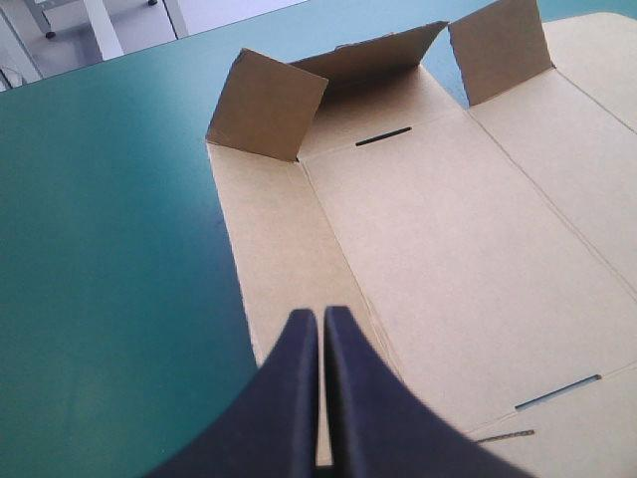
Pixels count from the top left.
Estimate the depth separation of the spot at (503,158) relative to the spot at (532,285). Measure in cm.
Answer: 9.0 cm
Report the point-to-point distance between the spot at (258,234) and the spot at (62,435). Measure in cm.
Answer: 18.8 cm
Is it more than 100 cm from the camera to the spot at (88,252)?
Answer: no
Checking: how far is the spot at (62,435) from my camera right now in cm?
Answer: 33.4 cm
